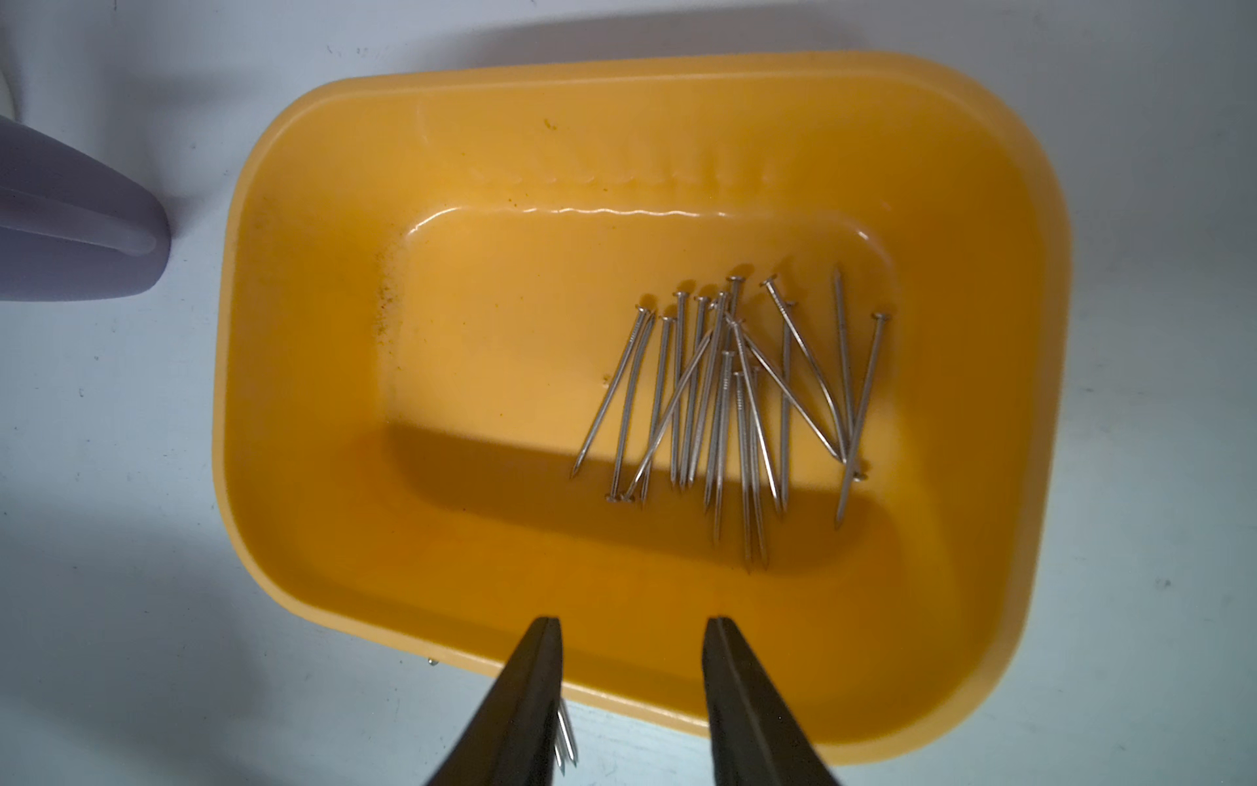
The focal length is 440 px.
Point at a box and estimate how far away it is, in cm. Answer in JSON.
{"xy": [306, 408], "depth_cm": 17.4}
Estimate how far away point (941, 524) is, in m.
0.136
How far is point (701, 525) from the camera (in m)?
0.177
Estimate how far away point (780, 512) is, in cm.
16.9
